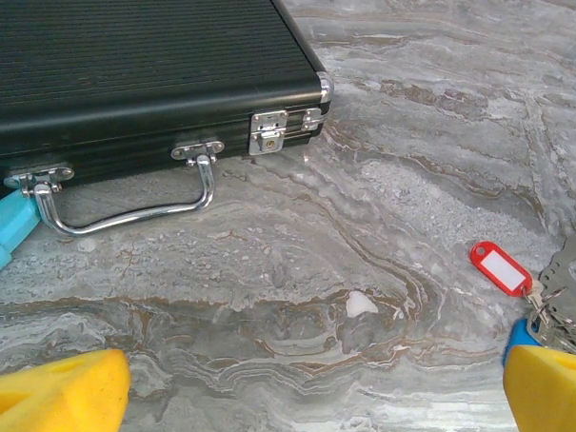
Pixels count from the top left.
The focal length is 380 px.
Input: Horizontally speaking, would a leftward step take the gripper toward the blue key tag at pixel (519, 333)?
Output: No
Input: If the camera-carrying gripper advances 3 inches, do the fingertips travel past the point even with the red key tag at pixel (500, 269)?
Output: No
Input: which way from the red key tag at pixel (500, 269) are the jaws in the image, right or left?
Output: left
Input: From the camera's view, to reach the blue key tag at pixel (519, 333), which way must the black case at pixel (143, 67) travel horizontally?
Output: right
Input: To land on the blue key tag at pixel (519, 333), should the black case at pixel (143, 67) move up or down on screen?
Output: down
Input: What vertical direction in the picture is the black case at pixel (143, 67) from the red key tag at pixel (500, 269), up or down?
Output: up
